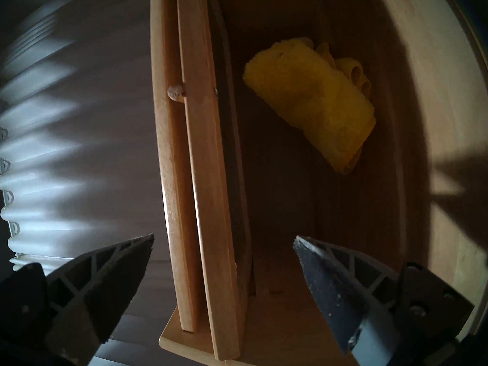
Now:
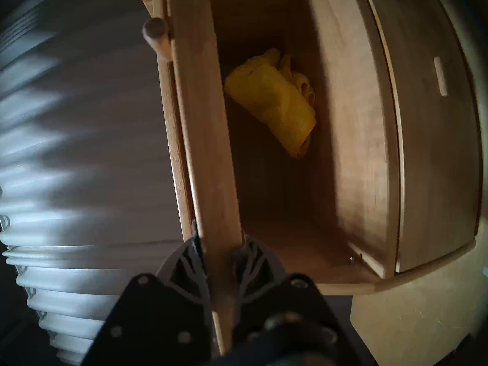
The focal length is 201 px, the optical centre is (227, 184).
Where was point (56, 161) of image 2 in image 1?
[67, 171]
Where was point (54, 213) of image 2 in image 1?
[61, 224]
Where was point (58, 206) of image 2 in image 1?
[66, 216]
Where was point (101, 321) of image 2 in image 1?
hidden
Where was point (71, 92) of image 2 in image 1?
[86, 101]
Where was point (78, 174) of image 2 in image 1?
[88, 185]
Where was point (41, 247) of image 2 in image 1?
[47, 257]
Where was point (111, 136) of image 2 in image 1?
[123, 147]
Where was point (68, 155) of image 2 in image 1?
[79, 165]
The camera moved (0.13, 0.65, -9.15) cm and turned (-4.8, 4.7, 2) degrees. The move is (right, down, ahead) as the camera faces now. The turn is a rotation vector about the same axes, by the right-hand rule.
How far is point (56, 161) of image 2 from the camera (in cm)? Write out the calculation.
In image 1: (67, 171)
Lens distortion: too large to triangulate
Depth by eye: about 110.0 cm
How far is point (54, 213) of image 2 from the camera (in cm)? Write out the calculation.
In image 1: (61, 224)
Lens distortion: too large to triangulate
Depth by eye: about 116.8 cm
